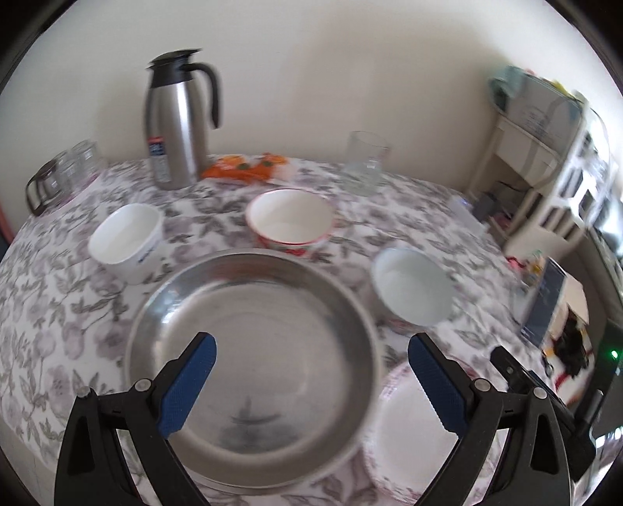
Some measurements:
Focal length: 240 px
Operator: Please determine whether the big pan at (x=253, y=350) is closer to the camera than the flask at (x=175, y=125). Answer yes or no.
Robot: yes
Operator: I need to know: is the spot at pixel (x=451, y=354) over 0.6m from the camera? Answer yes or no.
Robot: no
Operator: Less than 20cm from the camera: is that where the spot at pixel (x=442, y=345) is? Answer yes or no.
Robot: no
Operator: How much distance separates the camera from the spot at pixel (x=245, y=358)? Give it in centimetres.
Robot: 21.0cm
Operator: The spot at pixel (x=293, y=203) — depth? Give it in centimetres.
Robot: 34.1cm
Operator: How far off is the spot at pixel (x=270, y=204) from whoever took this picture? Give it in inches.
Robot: 13.0in
